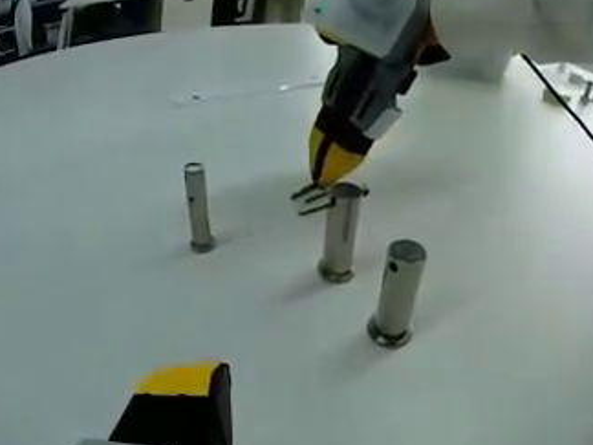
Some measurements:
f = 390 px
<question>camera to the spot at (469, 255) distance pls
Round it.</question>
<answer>28 cm</answer>
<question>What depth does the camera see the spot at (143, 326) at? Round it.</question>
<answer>22 cm</answer>
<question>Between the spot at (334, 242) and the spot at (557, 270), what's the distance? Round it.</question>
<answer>19 cm</answer>
